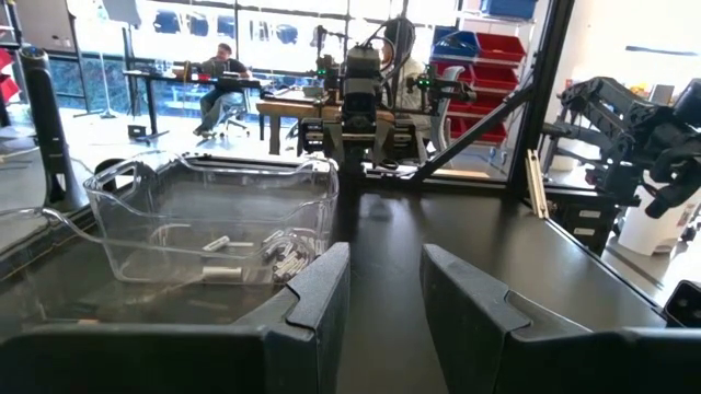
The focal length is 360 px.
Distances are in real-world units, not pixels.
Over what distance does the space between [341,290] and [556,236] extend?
0.56m

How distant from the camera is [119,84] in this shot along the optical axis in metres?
3.32

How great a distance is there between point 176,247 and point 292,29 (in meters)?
3.11

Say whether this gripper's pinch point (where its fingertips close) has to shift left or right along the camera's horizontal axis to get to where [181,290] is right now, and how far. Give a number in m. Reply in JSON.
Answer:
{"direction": "left", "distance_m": 0.178}

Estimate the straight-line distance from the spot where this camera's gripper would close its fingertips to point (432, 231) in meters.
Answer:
0.42

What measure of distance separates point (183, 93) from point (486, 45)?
2.62 metres

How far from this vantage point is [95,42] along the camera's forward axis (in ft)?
10.43

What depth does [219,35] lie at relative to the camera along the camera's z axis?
3137 mm

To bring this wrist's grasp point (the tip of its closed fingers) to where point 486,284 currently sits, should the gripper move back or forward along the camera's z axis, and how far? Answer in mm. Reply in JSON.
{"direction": "back", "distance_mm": 34}

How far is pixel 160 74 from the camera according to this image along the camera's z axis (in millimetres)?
3142

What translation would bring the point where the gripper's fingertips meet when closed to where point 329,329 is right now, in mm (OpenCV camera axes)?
(-15, 7, -40)

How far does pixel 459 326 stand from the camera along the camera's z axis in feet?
0.25

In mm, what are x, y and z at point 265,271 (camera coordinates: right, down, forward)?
(-93, 76, 375)

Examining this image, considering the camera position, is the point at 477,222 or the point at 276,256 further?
the point at 477,222

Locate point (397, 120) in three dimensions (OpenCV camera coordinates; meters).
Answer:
(0.069, -0.126, 0.565)

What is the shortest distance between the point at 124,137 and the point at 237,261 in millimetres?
3187

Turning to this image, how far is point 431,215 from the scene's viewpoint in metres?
0.57

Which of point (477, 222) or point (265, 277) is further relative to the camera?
point (477, 222)

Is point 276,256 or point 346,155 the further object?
point 346,155

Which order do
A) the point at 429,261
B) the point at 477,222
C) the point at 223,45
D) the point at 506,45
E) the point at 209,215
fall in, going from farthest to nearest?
the point at 223,45 > the point at 506,45 > the point at 477,222 > the point at 209,215 > the point at 429,261

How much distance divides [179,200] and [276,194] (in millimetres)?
141

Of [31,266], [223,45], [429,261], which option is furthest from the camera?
[223,45]

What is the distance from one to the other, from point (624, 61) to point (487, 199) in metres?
2.98

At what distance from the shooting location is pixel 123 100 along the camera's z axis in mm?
3368

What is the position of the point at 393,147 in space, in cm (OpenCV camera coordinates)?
(6.5, -8.5, 57.4)

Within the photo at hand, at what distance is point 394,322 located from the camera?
33.3cm

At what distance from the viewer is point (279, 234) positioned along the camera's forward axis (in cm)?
43.1
